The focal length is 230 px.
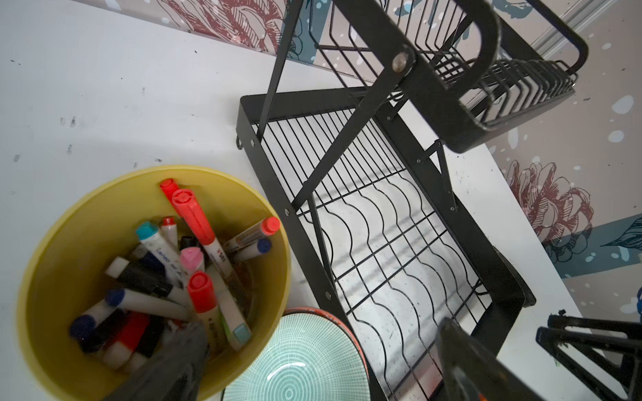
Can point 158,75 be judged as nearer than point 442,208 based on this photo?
Yes

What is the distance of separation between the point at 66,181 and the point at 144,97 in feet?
0.460

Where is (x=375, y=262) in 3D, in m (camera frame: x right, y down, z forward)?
(0.079, 0.084, 0.343)

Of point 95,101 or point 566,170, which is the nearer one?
point 95,101

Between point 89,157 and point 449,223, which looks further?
point 449,223

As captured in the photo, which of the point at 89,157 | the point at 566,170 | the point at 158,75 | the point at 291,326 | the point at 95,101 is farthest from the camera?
the point at 566,170

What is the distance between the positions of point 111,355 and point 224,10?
1.677 feet

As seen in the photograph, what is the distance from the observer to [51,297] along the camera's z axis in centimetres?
11.0

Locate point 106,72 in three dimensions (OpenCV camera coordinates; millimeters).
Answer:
(-295, -164, 316)

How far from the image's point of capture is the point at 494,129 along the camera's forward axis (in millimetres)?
115

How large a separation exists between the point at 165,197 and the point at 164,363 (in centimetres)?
11.5

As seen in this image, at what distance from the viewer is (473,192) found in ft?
1.785

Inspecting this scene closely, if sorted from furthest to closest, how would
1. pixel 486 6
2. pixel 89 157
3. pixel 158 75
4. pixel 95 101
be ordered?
pixel 158 75 > pixel 95 101 > pixel 89 157 > pixel 486 6

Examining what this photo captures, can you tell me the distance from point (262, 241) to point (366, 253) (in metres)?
0.214

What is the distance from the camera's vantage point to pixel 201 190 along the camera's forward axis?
6.41 inches

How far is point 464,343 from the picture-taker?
0.259 feet

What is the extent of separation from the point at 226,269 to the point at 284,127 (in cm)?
25.9

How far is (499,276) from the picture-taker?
37.2 cm

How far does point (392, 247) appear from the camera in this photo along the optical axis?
1.211 ft

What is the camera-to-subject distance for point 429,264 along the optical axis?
15.32 inches

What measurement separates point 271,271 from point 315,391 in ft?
0.410

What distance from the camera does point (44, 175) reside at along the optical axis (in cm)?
24.1

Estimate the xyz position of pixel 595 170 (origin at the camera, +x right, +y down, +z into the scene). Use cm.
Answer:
(62.5, -6.5, 53.3)
